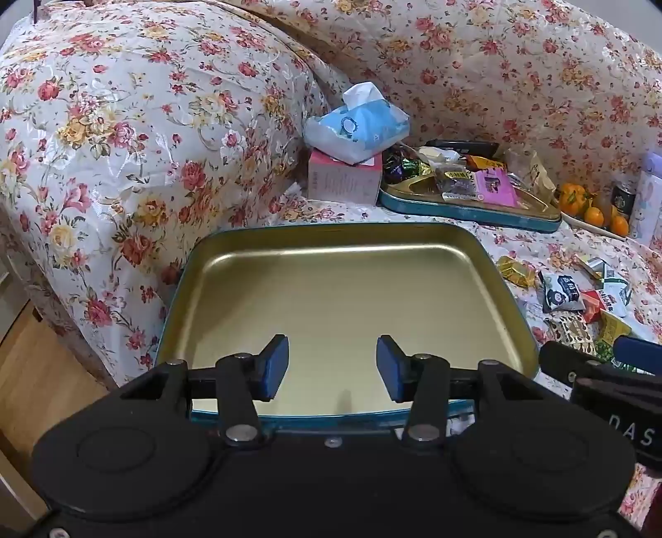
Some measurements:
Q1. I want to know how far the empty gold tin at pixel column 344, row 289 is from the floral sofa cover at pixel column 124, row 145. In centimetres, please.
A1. 24.2

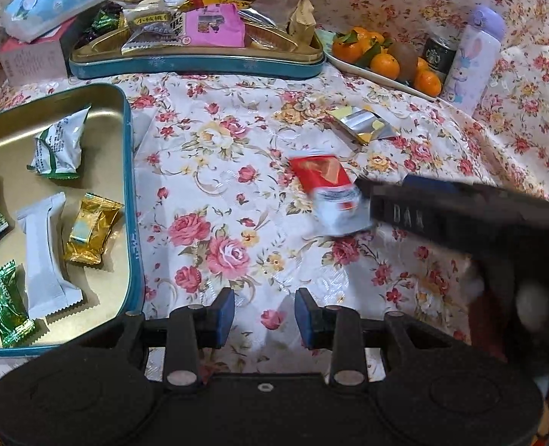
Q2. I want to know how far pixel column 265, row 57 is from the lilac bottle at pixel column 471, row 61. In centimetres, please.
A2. 30.5

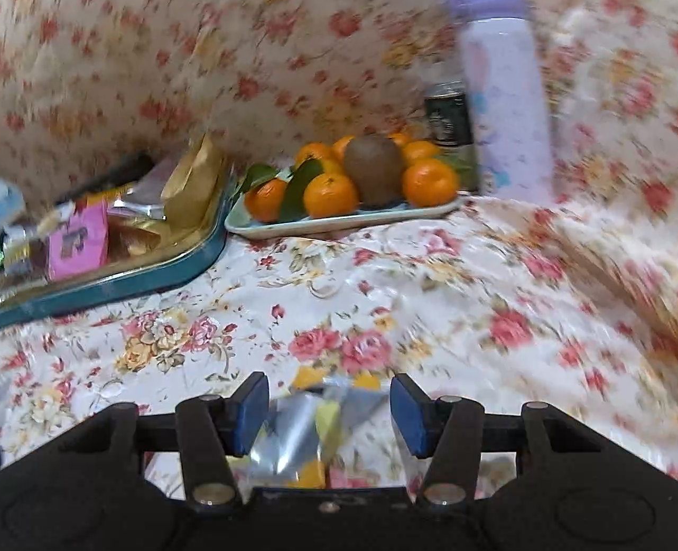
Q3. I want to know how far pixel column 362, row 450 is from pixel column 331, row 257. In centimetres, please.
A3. 13.4

